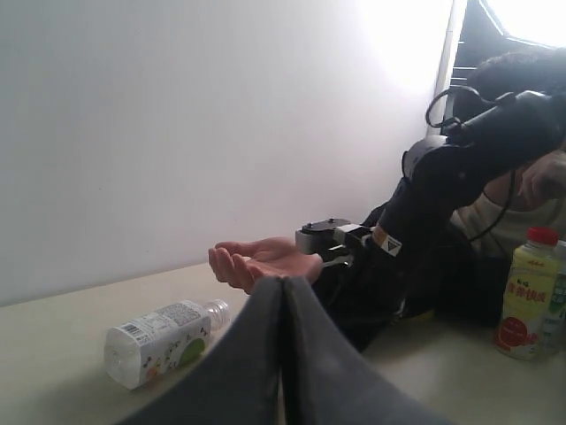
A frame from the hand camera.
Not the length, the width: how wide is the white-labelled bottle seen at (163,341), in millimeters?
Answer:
I'd say 71 millimeters.
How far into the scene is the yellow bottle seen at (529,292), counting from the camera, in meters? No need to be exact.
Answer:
The depth is 0.62 meters.
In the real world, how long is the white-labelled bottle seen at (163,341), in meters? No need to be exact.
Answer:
Somewhere around 0.17 meters.
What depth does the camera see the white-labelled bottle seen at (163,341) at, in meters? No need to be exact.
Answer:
Somewhere near 0.50 meters.
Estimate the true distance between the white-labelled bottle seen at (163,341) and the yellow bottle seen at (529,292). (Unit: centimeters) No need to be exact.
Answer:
It comes to 50 centimeters.
